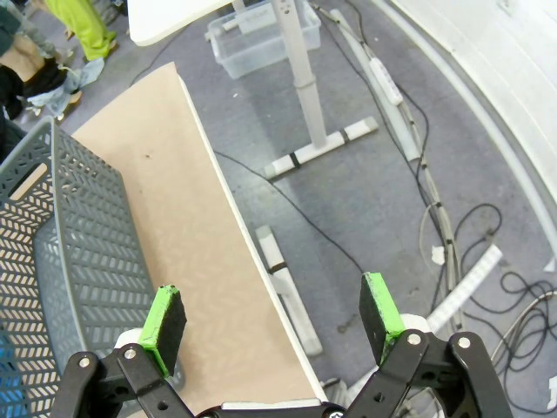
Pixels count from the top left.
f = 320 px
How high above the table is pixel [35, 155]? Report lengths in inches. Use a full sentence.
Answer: Relative to the table, the height of pixel [35, 155] is 3.9 inches.
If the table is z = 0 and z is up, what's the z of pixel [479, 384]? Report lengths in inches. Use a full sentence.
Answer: Pixel [479, 384] is 7.7 inches above the table.
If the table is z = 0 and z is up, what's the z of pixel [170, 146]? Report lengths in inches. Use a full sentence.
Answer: Relative to the table, the height of pixel [170, 146] is 0.0 inches.
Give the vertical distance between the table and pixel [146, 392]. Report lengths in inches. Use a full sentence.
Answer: Relative to the table, the height of pixel [146, 392] is 8.3 inches.
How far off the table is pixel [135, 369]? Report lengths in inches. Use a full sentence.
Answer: Relative to the table, the height of pixel [135, 369] is 8.1 inches.
